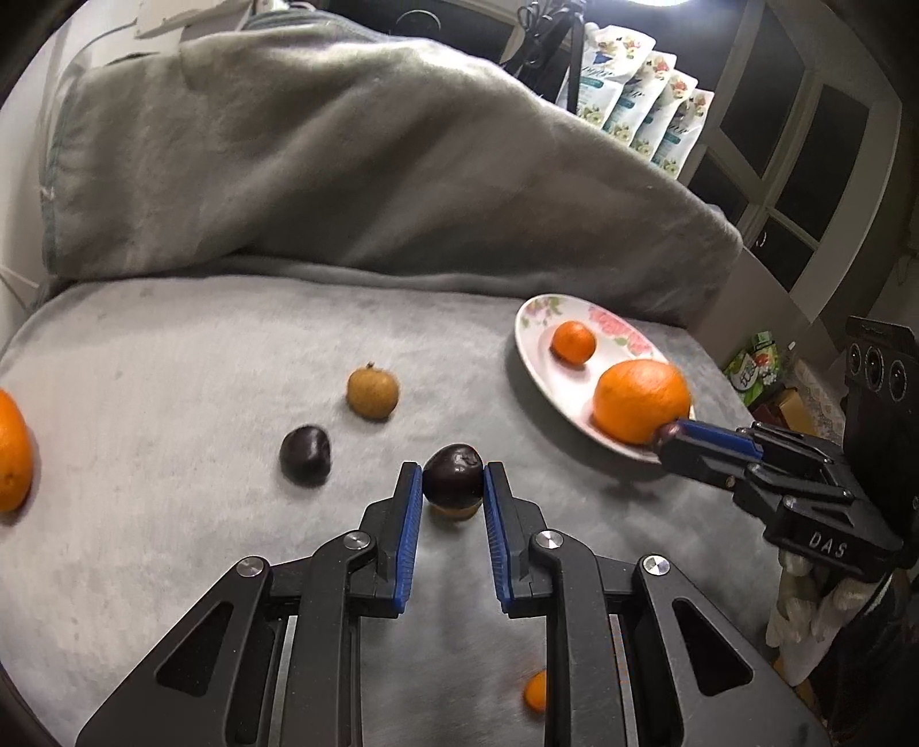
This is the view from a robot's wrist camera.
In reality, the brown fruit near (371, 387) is 2.9 cm wide.
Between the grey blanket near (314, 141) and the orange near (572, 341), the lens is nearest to the grey blanket.
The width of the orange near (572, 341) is 3.6 cm.
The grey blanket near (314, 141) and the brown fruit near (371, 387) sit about 17.2 cm from each other.
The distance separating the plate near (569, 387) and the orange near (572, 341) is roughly 3.7 cm.
